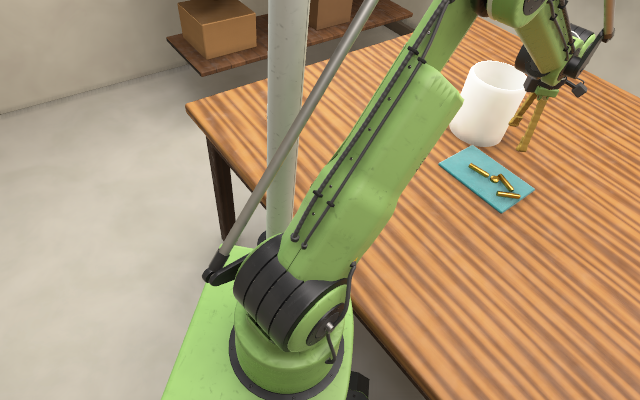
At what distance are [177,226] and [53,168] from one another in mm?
785

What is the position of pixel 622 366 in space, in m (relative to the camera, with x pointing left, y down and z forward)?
(-0.647, 0.356, 0.877)

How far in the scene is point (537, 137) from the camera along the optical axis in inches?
55.39

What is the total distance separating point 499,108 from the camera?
1.236 meters

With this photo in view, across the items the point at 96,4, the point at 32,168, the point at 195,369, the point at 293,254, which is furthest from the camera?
the point at 96,4

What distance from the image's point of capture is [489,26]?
198.4 cm

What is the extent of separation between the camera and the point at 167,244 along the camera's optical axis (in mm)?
1869

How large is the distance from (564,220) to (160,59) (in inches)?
101.33

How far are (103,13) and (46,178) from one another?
1018 millimetres

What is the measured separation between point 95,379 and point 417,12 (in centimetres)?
325.3

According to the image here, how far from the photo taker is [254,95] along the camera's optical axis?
143.5cm

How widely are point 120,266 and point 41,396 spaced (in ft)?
1.772

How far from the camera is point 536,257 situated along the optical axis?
3.465 ft

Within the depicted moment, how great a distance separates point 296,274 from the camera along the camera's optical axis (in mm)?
537

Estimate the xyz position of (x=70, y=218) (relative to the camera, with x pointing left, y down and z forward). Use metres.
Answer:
(1.169, 0.087, 1.921)

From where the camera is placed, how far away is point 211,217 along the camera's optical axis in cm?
199.5

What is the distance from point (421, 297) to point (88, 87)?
8.279ft

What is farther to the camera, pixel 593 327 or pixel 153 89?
pixel 153 89

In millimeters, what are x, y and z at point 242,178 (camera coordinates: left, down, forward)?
(227, -63, 1201)

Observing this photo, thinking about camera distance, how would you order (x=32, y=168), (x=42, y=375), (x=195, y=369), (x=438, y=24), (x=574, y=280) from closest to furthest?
(x=438, y=24), (x=195, y=369), (x=574, y=280), (x=42, y=375), (x=32, y=168)

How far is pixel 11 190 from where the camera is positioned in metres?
2.004

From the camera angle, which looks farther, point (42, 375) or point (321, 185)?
point (42, 375)

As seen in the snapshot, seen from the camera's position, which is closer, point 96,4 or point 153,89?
point 96,4
